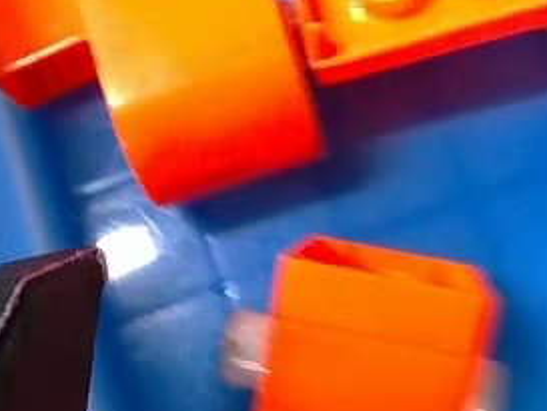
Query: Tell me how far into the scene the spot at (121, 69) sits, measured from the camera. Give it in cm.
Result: 11.8 centimetres
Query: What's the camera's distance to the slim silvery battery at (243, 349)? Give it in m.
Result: 0.116 metres
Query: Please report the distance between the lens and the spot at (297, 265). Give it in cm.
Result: 11.1 centimetres
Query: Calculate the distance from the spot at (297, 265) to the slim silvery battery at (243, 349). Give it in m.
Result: 0.016 metres
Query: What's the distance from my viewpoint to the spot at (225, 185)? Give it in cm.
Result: 12.6 centimetres
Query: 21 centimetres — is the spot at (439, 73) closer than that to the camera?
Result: Yes
